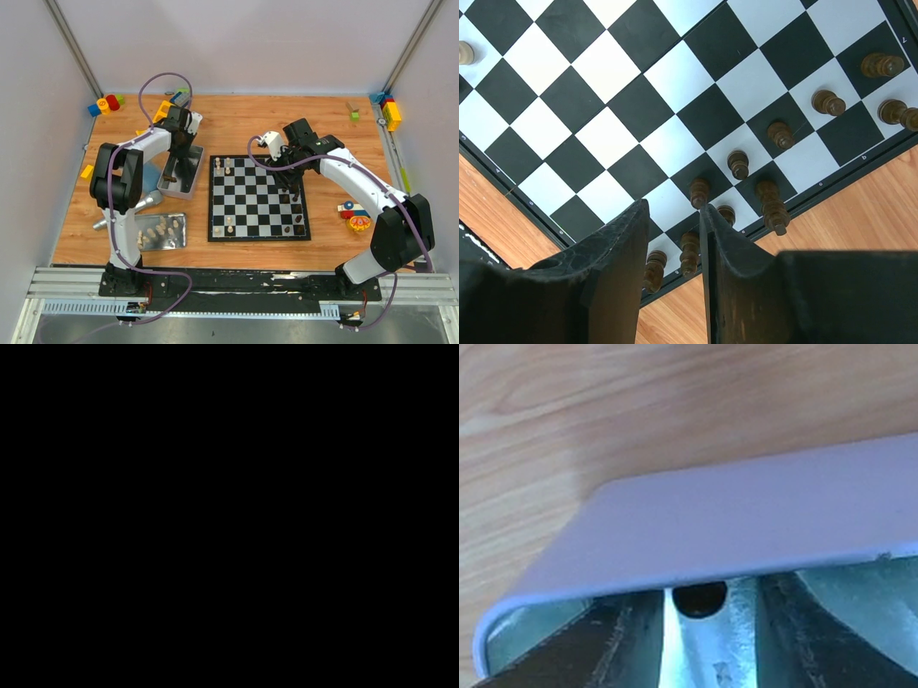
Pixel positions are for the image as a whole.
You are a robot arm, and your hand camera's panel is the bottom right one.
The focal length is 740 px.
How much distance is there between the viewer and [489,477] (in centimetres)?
16.3

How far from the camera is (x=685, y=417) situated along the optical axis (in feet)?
0.48

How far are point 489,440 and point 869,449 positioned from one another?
0.08m

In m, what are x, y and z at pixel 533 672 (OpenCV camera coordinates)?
(-0.018, 0.018, 0.088)

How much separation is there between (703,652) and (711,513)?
0.170 ft

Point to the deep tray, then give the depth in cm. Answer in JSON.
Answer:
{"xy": [869, 498], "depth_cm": 11.2}

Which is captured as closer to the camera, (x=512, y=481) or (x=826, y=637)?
(x=826, y=637)

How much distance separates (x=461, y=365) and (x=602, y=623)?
7.7 centimetres

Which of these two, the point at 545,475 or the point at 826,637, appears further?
the point at 545,475

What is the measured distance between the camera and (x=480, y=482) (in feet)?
0.54

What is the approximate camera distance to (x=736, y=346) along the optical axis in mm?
140

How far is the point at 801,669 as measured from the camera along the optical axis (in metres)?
0.09

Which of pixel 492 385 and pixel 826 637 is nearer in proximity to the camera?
pixel 826 637

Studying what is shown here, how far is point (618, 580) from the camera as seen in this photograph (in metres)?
0.11

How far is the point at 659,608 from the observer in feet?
0.41

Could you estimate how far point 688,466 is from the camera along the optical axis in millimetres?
152

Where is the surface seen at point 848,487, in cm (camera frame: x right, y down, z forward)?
(2.6, -0.5, 11.8)
